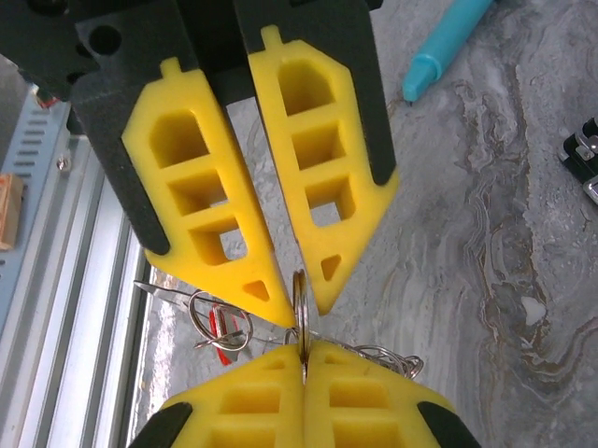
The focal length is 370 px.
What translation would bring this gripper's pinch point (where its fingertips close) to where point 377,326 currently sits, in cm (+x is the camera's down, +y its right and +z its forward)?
(4.0, 5.6, 17.6)

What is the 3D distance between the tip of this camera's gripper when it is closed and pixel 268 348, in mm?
177

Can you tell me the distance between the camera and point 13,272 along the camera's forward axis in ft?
0.906

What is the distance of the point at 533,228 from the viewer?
0.302 m

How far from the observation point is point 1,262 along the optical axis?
278mm

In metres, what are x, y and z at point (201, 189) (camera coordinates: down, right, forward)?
(-0.008, -0.023, 0.086)

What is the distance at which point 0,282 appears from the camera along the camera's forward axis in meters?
0.273

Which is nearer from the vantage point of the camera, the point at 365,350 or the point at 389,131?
the point at 389,131

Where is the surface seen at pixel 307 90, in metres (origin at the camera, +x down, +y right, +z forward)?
(-0.030, 0.002, 0.082)

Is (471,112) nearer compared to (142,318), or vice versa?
(142,318)

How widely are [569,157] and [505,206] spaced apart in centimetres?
7.2

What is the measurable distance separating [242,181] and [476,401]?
0.256m

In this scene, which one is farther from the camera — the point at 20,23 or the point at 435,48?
the point at 435,48

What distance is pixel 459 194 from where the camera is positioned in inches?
12.29

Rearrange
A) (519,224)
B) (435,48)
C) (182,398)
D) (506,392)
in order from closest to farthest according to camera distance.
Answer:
(182,398) → (506,392) → (519,224) → (435,48)

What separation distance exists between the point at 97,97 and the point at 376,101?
0.057 meters

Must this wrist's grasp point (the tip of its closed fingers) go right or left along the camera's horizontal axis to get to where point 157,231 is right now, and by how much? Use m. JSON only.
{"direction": "left", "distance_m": 0.032}

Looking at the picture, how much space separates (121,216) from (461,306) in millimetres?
278

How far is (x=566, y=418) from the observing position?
249 mm

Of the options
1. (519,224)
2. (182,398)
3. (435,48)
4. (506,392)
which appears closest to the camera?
(182,398)

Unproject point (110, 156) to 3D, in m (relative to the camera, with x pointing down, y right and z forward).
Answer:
(-0.014, -0.039, 0.075)

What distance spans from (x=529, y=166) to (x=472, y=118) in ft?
0.221

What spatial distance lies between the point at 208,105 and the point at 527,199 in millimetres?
320

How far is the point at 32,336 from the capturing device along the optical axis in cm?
25.9

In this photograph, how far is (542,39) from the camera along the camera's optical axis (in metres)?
0.385

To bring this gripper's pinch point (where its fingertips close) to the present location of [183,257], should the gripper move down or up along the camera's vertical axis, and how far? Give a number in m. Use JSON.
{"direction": "up", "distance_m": 0.028}

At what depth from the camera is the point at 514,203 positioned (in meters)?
0.310
